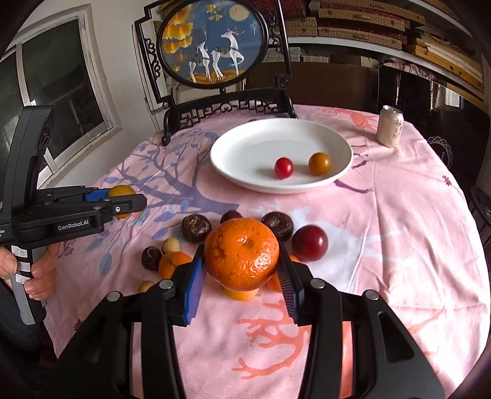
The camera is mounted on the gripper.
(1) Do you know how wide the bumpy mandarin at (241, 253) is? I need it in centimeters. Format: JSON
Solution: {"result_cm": 4.2}
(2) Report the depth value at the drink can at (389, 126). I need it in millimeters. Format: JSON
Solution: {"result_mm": 303}
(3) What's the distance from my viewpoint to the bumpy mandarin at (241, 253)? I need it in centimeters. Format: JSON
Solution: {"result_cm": 9.5}
